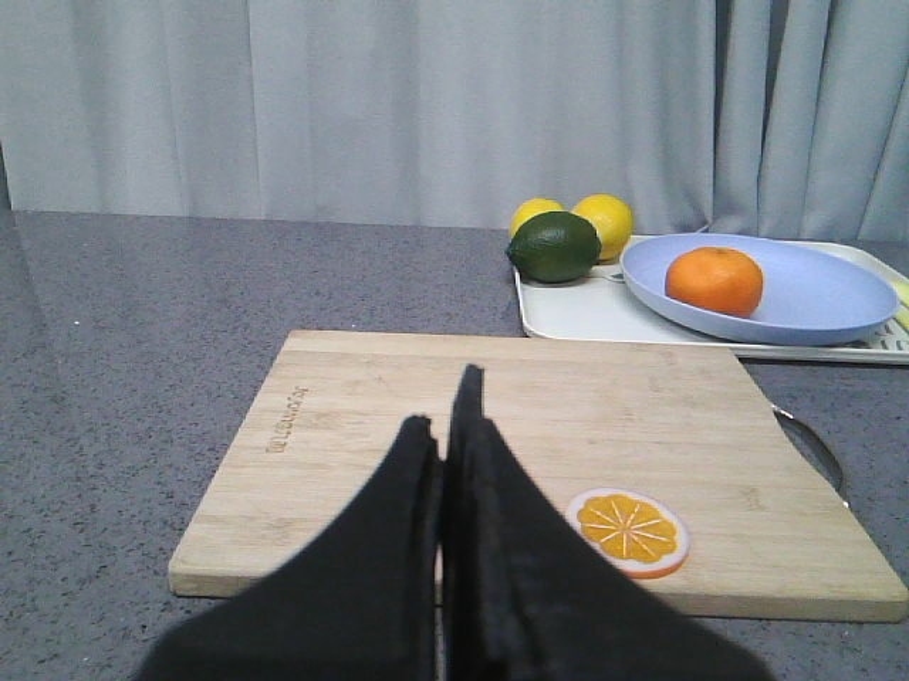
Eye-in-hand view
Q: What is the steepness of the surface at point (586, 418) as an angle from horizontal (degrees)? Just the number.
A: 1
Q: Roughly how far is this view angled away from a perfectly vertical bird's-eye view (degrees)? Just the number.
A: 63
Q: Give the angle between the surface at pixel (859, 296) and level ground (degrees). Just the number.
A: 47
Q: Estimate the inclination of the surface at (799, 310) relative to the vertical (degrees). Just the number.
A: 89
